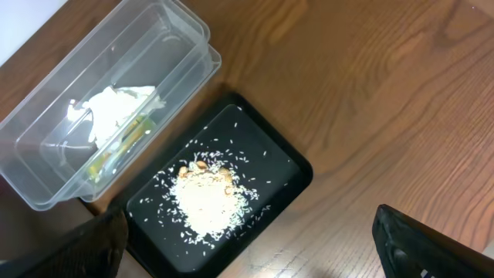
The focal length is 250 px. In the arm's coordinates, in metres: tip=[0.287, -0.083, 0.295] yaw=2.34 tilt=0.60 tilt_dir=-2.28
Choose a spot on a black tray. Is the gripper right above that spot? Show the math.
Black tray: pixel (239, 131)
Where the gripper would land: (258, 193)
Offset right in the picture ≈ -0.030 m
Offset up in the picture ≈ 0.099 m
Picture right, in the arm's axes = (cos(yaw), sin(yaw)) = (cos(2.34), sin(2.34)) = (-0.696, 0.718)
Picture up, in the arm's axes = (-sin(yaw), cos(yaw)) = (-0.718, -0.696)
Move = offset right × picture right + offset up × picture up = -0.030 × (-0.696, 0.718) + 0.099 × (-0.718, -0.696) = (-0.050, -0.090) m
New position = tip + move = (0.287, -0.083) + (-0.050, -0.090) = (0.237, -0.173) m
Length of the move = √((-0.050)² + (-0.090)²) = 0.103 m
Lined up (within 0.02 m)? 0.103 ≥ 0.02, so no
